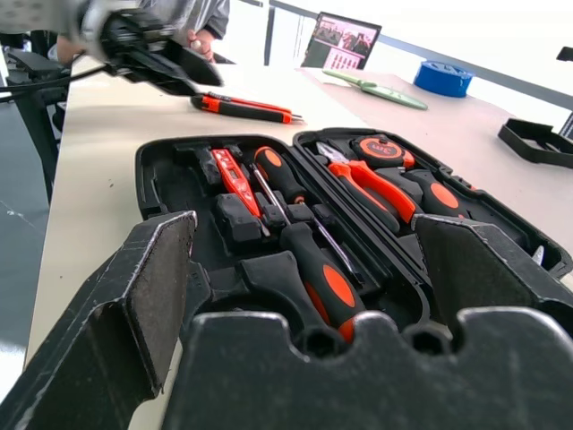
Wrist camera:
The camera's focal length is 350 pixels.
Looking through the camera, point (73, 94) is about 18 inches away.
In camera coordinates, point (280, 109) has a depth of 19 inches.
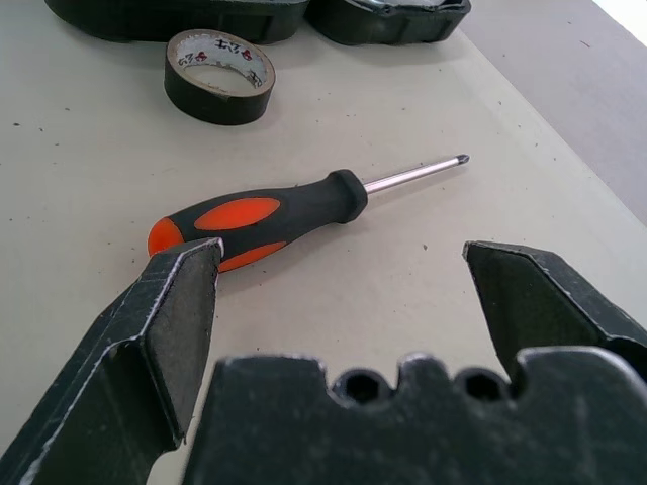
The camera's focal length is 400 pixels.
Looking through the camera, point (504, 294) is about 3 inches away.
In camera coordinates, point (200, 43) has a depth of 8 inches.
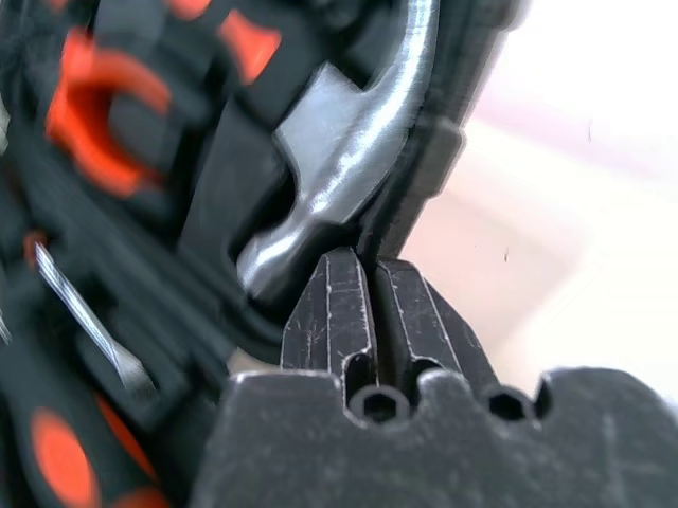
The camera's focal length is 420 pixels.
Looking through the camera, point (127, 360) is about 6 inches away.
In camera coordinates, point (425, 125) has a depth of 4 inches.
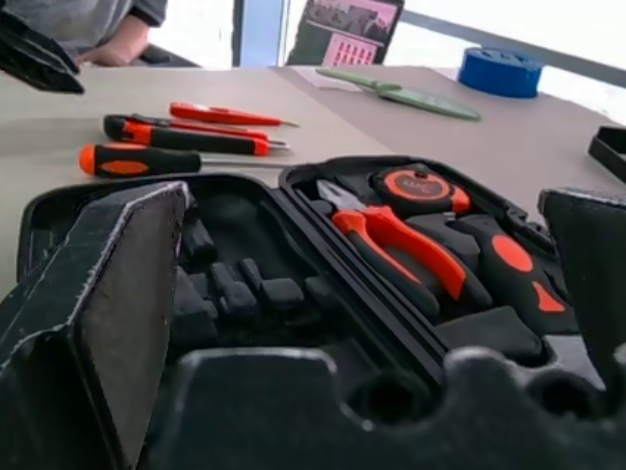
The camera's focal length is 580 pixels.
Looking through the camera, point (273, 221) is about 13 inches away.
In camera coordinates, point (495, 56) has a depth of 33 inches.
